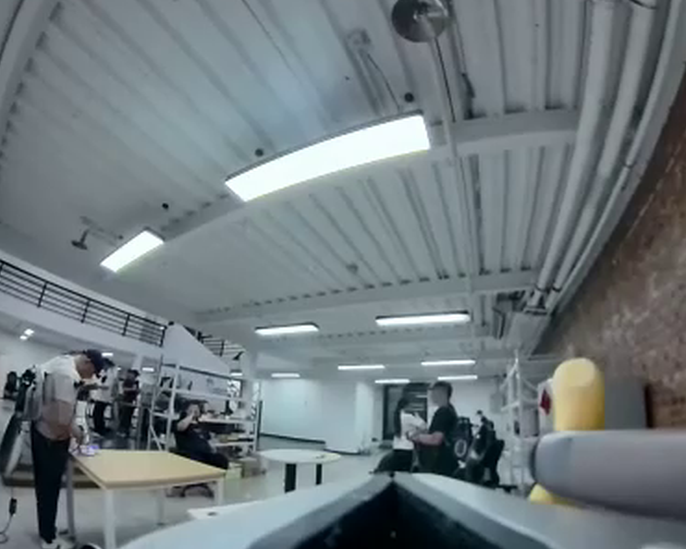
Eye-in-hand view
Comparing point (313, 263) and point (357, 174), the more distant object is point (313, 263).
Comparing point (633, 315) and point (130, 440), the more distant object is point (130, 440).
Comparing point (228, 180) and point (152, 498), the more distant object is point (152, 498).
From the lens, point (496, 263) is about 2.54 m away.
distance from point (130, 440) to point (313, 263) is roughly 5.96 m
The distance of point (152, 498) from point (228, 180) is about 3.42 m.
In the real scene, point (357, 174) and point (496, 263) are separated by 1.76 m, point to point.
